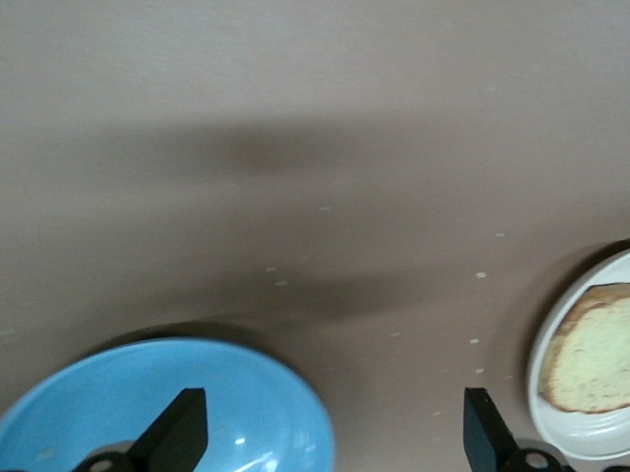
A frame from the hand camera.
Shift needed to aim at the plate at pixel (612,435), excluding any forward motion? A rough figure will do. Spell it out.
Nine inches to the right, five inches down
Moving forward 20 inches along where it's aimed, does the hand stay short of the plate at pixel (612,435)? Write 1 for yes and 0 for no.
0
teleop check: sideways distance from claw to the bread slice at pixel (620,345)? A rough figure will do. Spell it out.
Eight inches to the right
What's the depth of the bread slice at pixel (620,345) in this frame? A rough figure will do. Spell it out.
Fourteen inches
